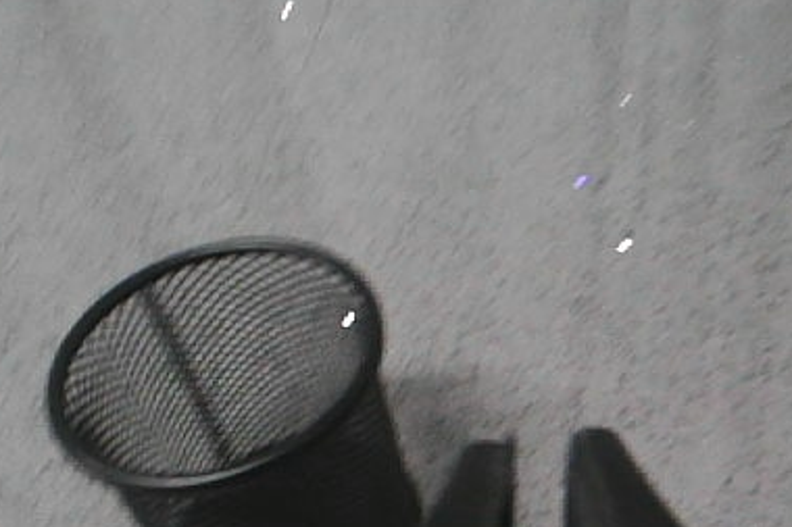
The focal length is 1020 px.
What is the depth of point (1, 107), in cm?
55.2
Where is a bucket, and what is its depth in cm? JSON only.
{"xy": [228, 421], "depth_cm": 34.8}
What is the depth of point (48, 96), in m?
0.558
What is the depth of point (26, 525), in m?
0.351
